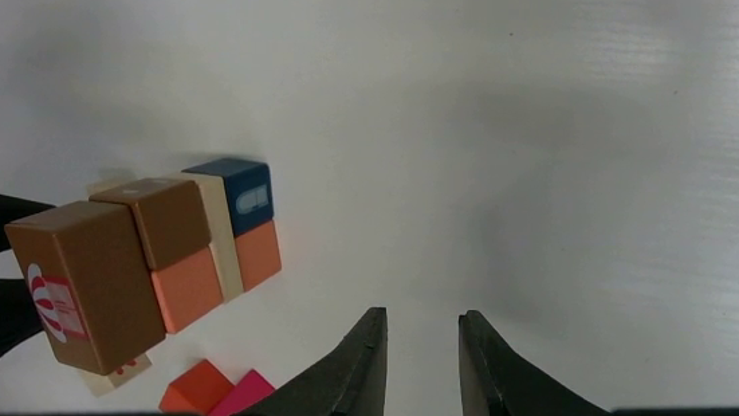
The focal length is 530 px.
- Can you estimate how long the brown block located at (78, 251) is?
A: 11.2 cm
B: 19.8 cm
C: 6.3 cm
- C
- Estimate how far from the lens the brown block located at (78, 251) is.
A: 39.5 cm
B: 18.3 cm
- B
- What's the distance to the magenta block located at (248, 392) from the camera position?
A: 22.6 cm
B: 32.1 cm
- B
